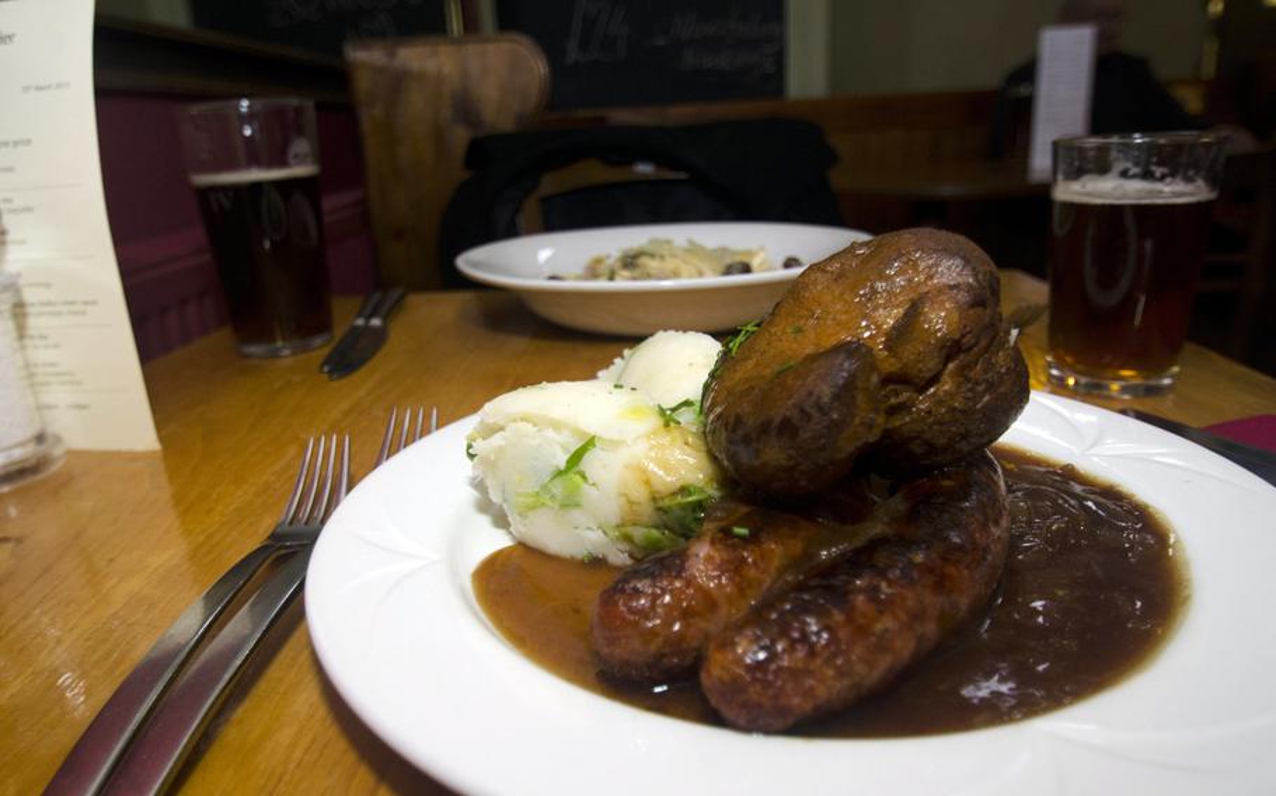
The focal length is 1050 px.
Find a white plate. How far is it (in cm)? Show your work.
Position in the image: (649, 296)
Edge pixels: (464, 273), (868, 237)
Span in the image = sqrt((868 - 464)^2 + (273 - 237)^2) = 406 px
Real span ≈ 23.3 cm
Distance from the camera = focal length * real span / span in the image = 1050 * 23.3 / 406 = 60.3 cm
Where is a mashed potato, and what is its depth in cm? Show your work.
Position in the image: (603, 453)
Edge pixels: (499, 503), (698, 408)
Span in the image = sqrt((698 - 499)^2 + (503 - 408)^2) = 221 px
Real span ≈ 7.7 cm
Distance from the camera = focal length * real span / span in the image = 1050 * 7.7 / 221 = 36.6 cm
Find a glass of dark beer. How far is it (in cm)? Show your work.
Position in the image: (1128, 257)
Edge pixels: (1102, 394), (1147, 136)
Span in the image = sqrt((1147 - 1102)^2 + (394 - 136)^2) = 262 px
Real span ≈ 13.0 cm
Distance from the camera = focal length * real span / span in the image = 1050 * 13.0 / 262 = 52.1 cm
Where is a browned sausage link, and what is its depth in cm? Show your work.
Position in the image: (865, 607)
Edge pixels: (722, 714), (1003, 501)
Span in the image = sqrt((1003 - 722)^2 + (714 - 501)^2) = 353 px
Real span ≈ 9.0 cm
Distance from the camera = focal length * real span / span in the image = 1050 * 9.0 / 353 = 26.8 cm
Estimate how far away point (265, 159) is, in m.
0.630
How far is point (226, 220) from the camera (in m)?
0.617
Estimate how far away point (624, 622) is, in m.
0.276
